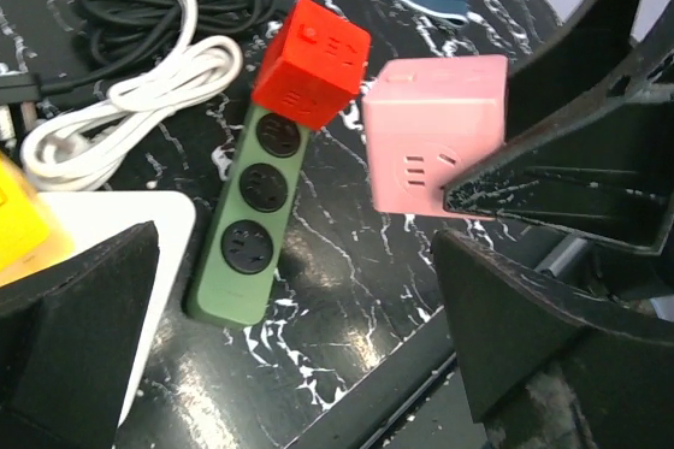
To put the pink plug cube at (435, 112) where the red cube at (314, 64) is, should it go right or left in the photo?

Left

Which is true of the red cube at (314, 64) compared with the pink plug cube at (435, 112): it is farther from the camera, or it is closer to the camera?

Farther

